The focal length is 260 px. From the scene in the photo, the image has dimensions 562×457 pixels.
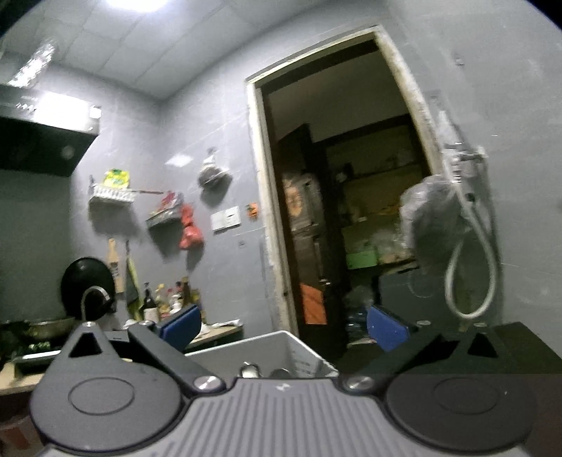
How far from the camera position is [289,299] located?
1.103 metres

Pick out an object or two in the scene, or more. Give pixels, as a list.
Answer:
- wok [49,325]

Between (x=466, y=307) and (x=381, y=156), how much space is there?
1.654 meters

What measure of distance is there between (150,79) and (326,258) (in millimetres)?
1759

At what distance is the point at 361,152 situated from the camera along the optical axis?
2.143 meters

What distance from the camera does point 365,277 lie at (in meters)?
2.071

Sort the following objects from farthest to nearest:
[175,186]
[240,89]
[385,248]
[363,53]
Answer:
[385,248] > [175,186] > [240,89] > [363,53]

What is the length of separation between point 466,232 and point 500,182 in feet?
0.626

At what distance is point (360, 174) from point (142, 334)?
226.7 centimetres

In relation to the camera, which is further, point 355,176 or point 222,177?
point 355,176

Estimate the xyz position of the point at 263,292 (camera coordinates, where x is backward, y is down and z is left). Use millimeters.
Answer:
(-1113, 200, 95)

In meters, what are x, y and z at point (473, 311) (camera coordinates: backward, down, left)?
(-0.692, 0.222, -0.634)

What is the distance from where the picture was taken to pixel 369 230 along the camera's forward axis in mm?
2107

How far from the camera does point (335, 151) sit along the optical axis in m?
2.268

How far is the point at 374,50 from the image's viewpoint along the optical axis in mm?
983

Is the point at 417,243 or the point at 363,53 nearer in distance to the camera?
the point at 417,243

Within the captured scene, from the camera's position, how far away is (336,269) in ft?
6.065

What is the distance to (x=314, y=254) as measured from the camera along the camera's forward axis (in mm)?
1819
